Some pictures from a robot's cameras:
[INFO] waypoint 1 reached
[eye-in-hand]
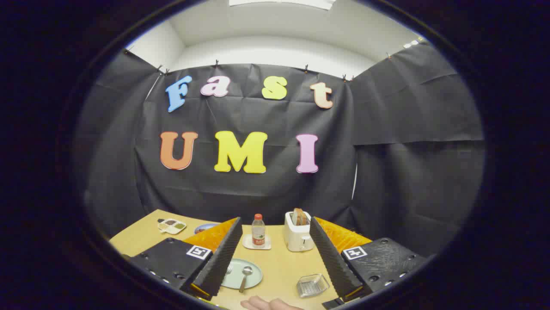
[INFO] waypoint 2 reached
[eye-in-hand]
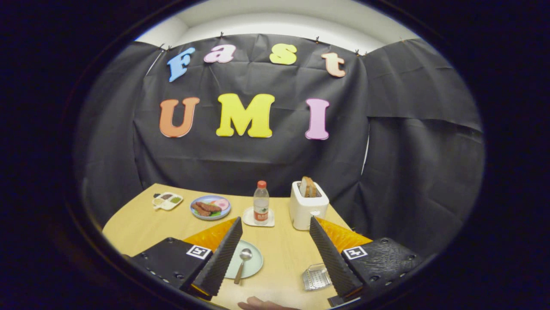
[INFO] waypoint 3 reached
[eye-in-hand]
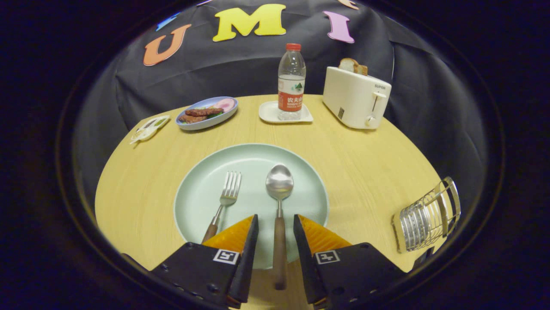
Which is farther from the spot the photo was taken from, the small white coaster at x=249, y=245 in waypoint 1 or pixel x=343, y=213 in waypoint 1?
Pixel x=343, y=213 in waypoint 1.
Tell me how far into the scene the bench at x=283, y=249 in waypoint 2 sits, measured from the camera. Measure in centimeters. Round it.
38 cm.
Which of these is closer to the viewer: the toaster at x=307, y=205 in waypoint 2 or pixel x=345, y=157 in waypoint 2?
The toaster at x=307, y=205 in waypoint 2.
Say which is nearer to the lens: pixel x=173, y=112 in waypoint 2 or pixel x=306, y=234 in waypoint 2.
Pixel x=306, y=234 in waypoint 2.
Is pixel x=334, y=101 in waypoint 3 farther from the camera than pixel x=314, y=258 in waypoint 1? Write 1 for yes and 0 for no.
0
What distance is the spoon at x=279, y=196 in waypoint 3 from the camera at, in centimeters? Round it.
18 cm.
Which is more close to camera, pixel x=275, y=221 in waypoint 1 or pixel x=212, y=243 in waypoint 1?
Pixel x=212, y=243 in waypoint 1.
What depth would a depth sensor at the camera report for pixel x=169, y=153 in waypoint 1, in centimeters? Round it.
78 cm.
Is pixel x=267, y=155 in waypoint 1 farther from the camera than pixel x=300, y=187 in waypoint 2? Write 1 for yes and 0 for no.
1
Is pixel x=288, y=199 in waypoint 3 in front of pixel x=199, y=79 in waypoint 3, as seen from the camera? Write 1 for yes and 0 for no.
1
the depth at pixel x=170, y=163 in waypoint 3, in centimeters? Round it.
24 cm.
